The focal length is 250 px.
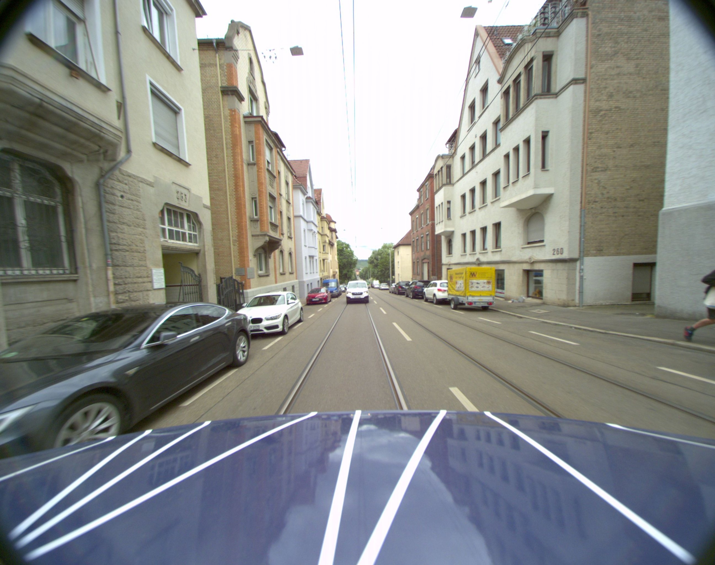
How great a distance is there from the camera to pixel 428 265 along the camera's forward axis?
32.4 meters

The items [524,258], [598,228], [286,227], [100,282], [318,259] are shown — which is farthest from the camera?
[318,259]

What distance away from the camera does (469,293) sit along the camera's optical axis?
11890 millimetres

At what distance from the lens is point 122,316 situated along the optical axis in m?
6.43

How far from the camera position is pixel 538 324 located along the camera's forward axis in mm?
9335

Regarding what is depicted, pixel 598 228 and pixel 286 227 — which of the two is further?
pixel 286 227

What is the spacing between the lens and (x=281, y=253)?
812 inches

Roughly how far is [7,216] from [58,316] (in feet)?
6.73

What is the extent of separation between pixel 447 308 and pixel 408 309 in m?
2.29

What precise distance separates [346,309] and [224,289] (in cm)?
711

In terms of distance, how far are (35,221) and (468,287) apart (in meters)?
13.8

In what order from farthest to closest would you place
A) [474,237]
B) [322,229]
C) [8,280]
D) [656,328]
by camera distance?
[322,229] → [474,237] → [656,328] → [8,280]

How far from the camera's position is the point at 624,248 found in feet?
34.6

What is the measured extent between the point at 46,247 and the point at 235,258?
26.6 feet

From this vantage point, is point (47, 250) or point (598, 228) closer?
point (47, 250)

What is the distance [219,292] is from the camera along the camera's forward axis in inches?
445

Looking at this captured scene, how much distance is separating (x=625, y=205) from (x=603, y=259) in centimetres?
229

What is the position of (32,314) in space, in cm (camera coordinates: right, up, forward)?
(-638, -58, 491)

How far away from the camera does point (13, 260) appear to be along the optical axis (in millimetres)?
4749

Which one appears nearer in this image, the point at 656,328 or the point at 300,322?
the point at 656,328

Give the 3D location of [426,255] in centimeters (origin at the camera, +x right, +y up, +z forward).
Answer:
(879, 392, 3272)

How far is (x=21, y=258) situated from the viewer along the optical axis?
4.75 m

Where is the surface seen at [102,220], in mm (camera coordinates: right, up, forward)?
(-6147, 1552, 6016)
